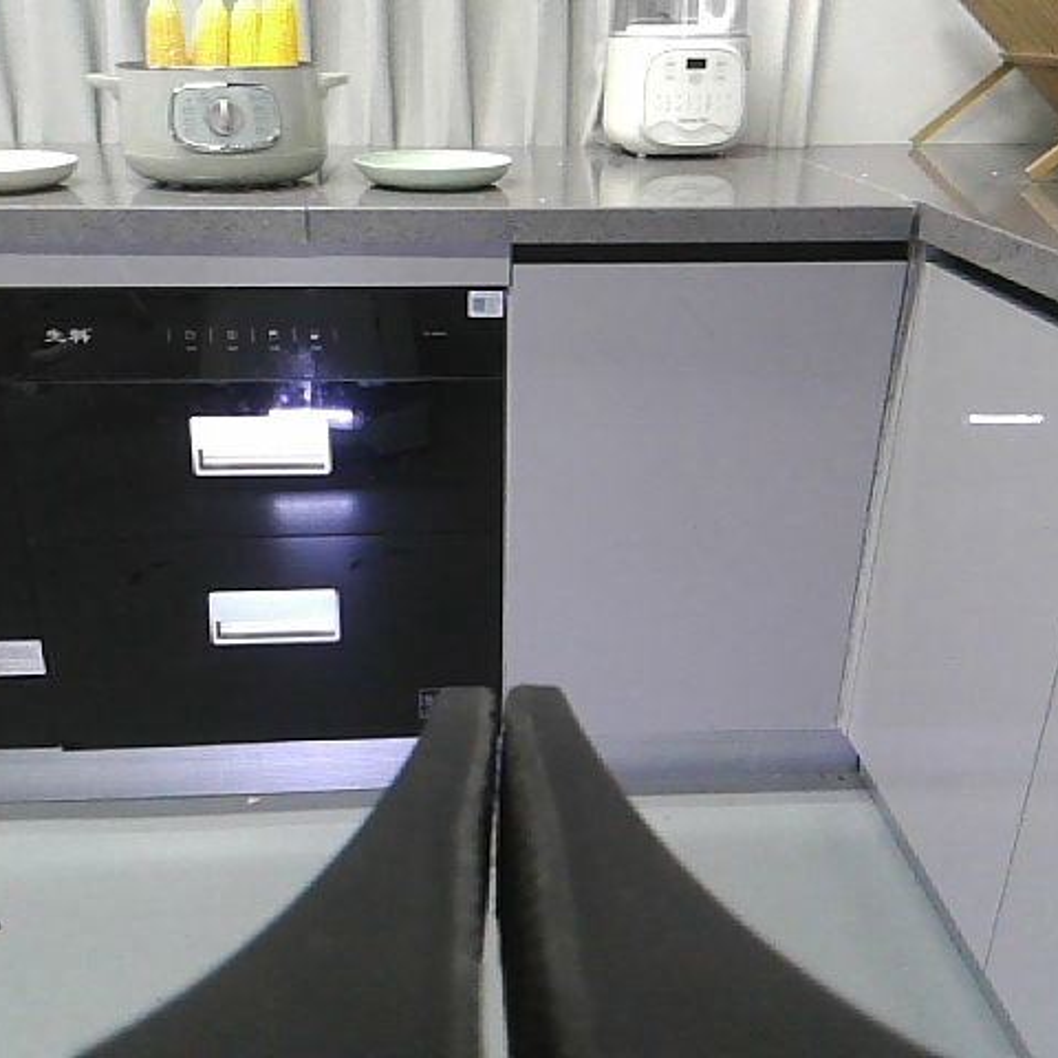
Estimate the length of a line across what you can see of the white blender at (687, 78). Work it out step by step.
True span ≈ 19.7 cm
Endpoints: (605, 78), (746, 78)
Span in the image = 746 − 605 = 141 px
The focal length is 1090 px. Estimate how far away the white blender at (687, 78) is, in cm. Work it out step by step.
Depth = focal length × true span ÷ span in the image = 1090 × 19.7 ÷ 141 = 152.3 cm
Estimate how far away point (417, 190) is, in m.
1.302
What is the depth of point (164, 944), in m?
1.300
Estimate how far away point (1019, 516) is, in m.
1.045
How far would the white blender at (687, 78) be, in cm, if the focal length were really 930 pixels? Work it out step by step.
Depth = focal length × true span ÷ span in the image = 930 × 19.7 ÷ 141 = 129.9 cm
